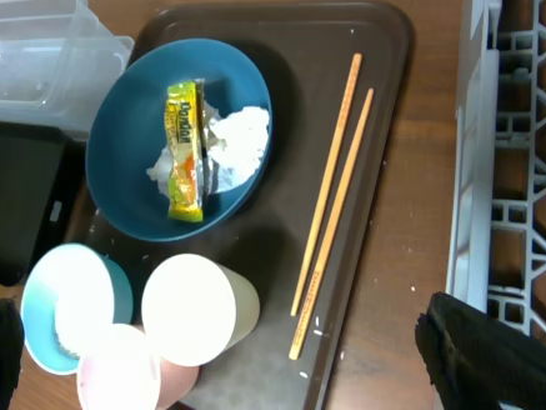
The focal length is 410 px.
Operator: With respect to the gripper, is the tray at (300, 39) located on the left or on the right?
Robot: right
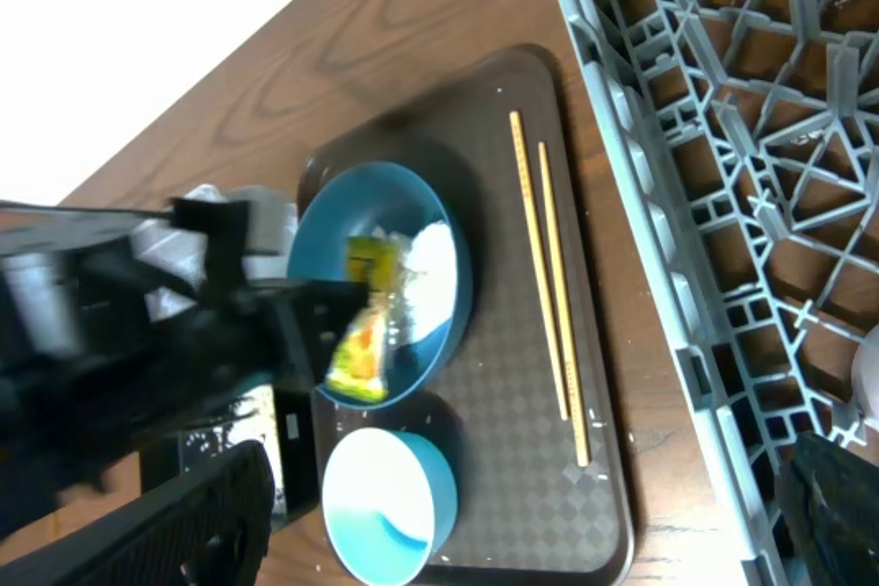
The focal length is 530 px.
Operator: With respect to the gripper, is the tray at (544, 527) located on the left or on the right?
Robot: right
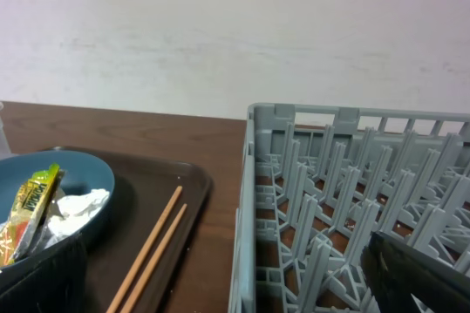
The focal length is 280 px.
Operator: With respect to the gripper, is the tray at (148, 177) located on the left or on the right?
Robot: left
